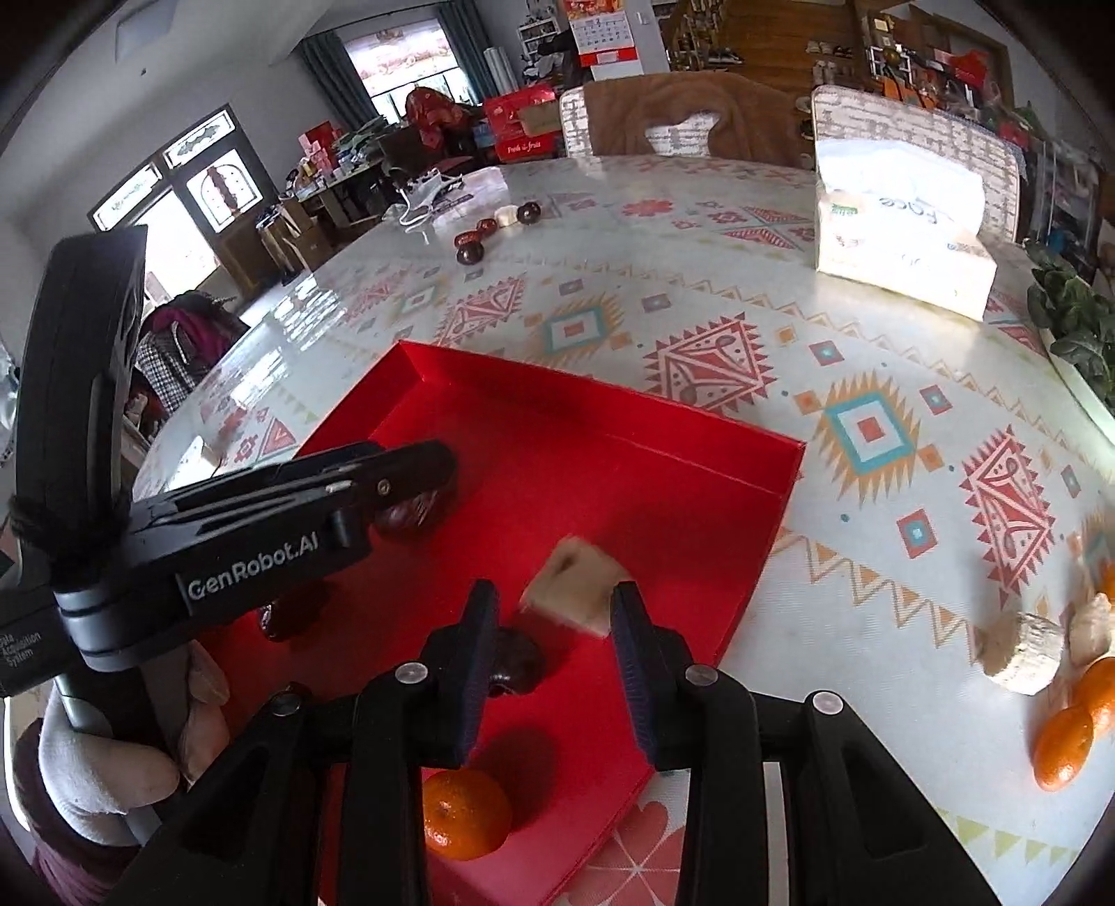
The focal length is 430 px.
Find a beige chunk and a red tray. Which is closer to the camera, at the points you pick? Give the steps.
Beige chunk: at (571, 589), depth ~ 12.7 cm
Red tray: at (683, 492), depth ~ 17.2 cm
Compare the depths: 12.7 < 17.2
Closer: beige chunk
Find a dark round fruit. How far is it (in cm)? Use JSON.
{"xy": [528, 212], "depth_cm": 38.7}
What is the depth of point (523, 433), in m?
0.215
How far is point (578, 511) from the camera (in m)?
0.181
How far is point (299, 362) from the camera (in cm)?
37.6
